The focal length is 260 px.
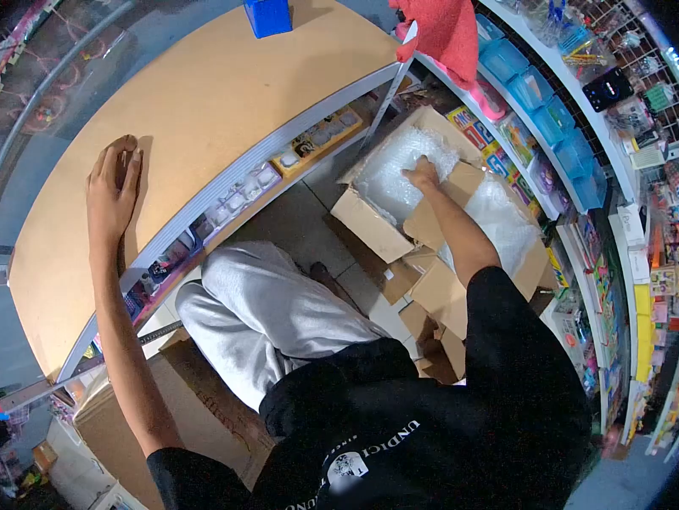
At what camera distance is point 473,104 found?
67.5cm

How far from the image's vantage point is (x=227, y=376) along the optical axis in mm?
456

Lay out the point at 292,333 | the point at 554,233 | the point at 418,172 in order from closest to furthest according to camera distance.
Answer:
1. the point at 292,333
2. the point at 418,172
3. the point at 554,233

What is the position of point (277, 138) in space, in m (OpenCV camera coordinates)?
(-0.077, -0.148, 0.302)

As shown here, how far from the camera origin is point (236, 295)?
0.46 metres

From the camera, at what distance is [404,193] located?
646 mm

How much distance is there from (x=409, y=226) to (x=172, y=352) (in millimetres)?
678

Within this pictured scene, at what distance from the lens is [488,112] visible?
687mm

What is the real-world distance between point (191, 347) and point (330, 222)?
0.69 metres

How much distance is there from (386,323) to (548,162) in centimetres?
90.7

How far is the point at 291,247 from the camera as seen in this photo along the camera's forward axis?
3.281 ft

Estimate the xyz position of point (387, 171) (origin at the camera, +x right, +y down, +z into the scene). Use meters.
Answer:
(0.125, -0.215, 0.641)

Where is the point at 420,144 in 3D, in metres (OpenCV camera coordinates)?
(0.227, -0.306, 0.656)

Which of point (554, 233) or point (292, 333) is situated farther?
point (554, 233)

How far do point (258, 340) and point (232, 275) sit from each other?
0.14 metres

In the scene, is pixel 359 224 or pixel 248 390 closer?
pixel 248 390

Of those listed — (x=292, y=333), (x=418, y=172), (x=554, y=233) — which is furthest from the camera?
(x=554, y=233)

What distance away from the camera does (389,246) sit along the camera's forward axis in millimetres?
612

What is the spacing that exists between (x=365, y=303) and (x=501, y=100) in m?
0.94

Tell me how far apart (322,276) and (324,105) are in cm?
77.1

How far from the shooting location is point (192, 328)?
0.48 meters

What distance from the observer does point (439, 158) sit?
0.60 meters
